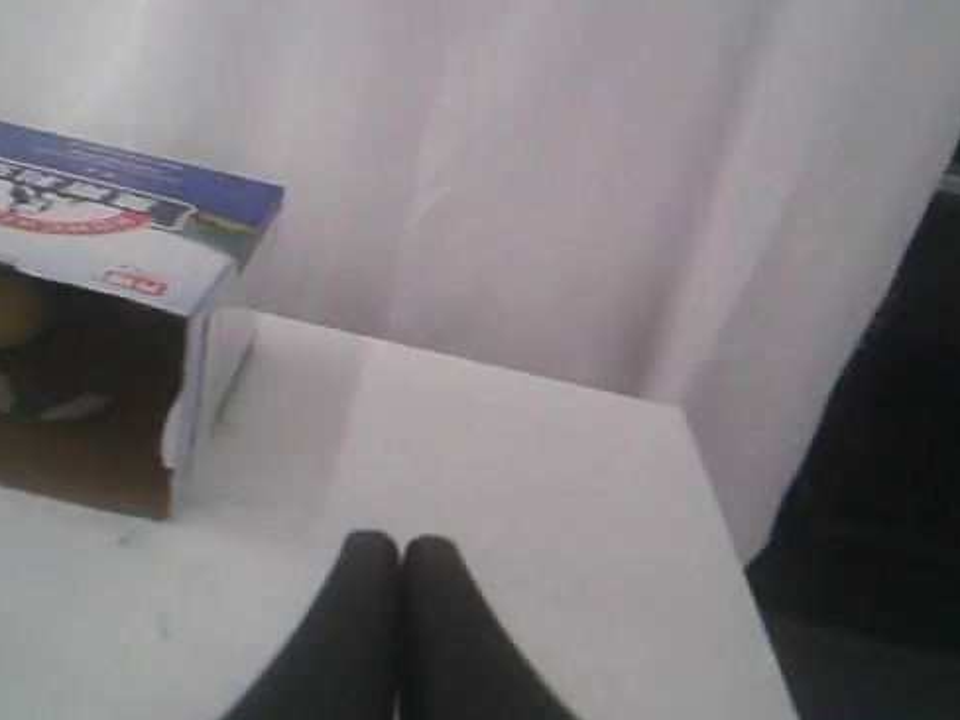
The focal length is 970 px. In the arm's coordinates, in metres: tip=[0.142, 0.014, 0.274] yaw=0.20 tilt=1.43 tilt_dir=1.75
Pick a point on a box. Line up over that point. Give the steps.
Box: at (138, 244)
Going straight down, the gripper lands: below the picture
Gap right in the picture ≈ -0.116 m
Gap up in the picture ≈ 0.400 m
Picture right, in the arm's axes = (cos(yaw), sin(yaw)) = (cos(0.20), sin(0.20)) = (0.980, 0.199)
Picture up, in the arm's axes = (-sin(yaw), cos(yaw)) = (-0.199, 0.980)
Move = gap right × picture right + gap up × picture up = -0.116 × (0.980, 0.199) + 0.400 × (-0.199, 0.980) = (-0.193, 0.369) m
Goal = tip + move = (0.142, 0.014) + (-0.193, 0.369) = (-0.051, 0.383) m
Length of the move = √((-0.193)² + 0.369²) = 0.416 m
Lined up before the move (within 0.02 m)? 0.416 ≥ 0.02, so no
